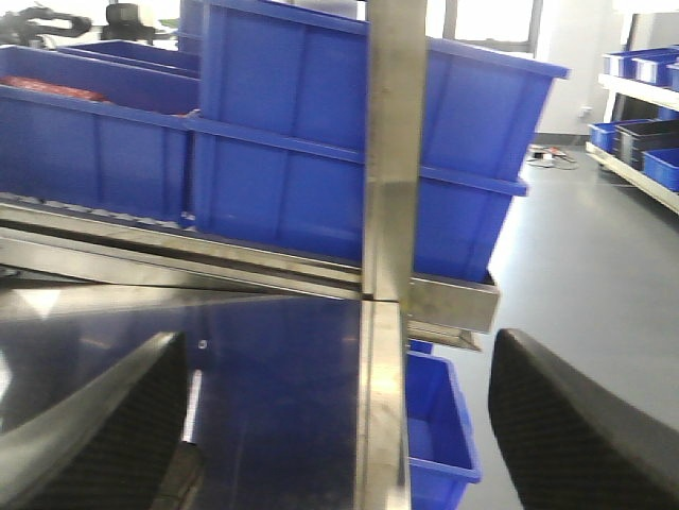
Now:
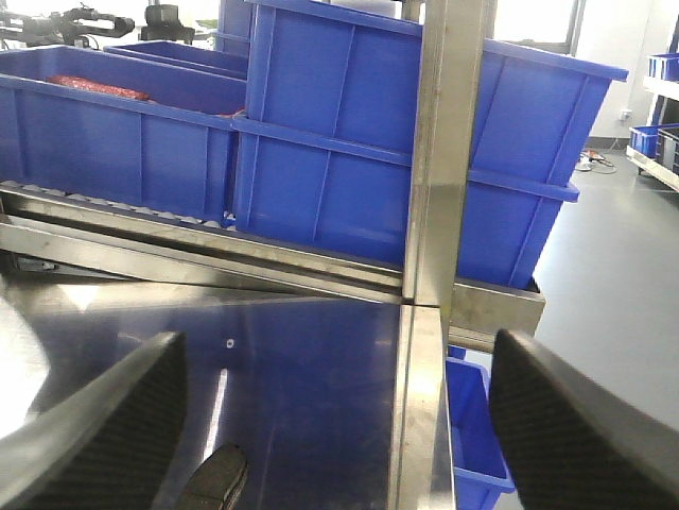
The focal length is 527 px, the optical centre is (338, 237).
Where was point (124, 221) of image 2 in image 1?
[80, 223]
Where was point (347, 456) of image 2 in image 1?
[303, 449]
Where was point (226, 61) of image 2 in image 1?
[185, 60]
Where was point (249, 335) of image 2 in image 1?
[212, 335]
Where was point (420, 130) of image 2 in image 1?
[373, 128]
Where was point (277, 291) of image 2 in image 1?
[238, 290]
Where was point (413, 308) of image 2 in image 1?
[372, 304]
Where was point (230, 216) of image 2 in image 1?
[190, 216]
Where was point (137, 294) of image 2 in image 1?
[95, 297]
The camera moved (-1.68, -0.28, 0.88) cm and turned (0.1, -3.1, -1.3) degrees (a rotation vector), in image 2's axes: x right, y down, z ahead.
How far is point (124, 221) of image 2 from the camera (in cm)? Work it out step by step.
Match in image 1: (80, 223)
Lens distortion: small
Without the rotation = (80, 223) rotated by (-0.1, 3.1, 1.3) degrees = (115, 219)
Shift in x = 115 - 124 = -9 px, too small to triangulate
Estimated depth ≈ 75.6 cm
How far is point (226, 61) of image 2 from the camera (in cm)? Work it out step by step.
Match in image 1: (185, 60)
Lens distortion: small
Without the rotation = (185, 60) rotated by (-0.1, 3.1, 1.3) degrees = (220, 60)
Shift in x = 220 - 226 = -6 px, too small to triangulate
Estimated depth ≈ 125.9 cm
